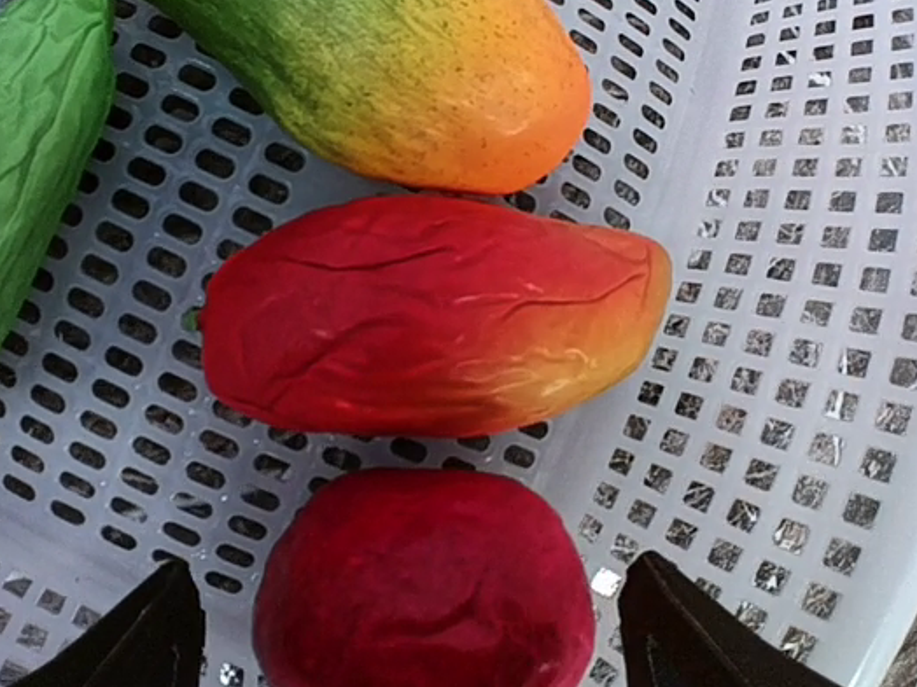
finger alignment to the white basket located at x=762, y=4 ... Right 12.3 centimetres, up 10.6 centimetres.
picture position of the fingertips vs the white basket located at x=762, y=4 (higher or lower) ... Lower.
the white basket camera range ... 16.8 centimetres.
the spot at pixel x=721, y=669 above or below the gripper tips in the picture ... Below.
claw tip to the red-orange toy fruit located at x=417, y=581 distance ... 0.3 centimetres.
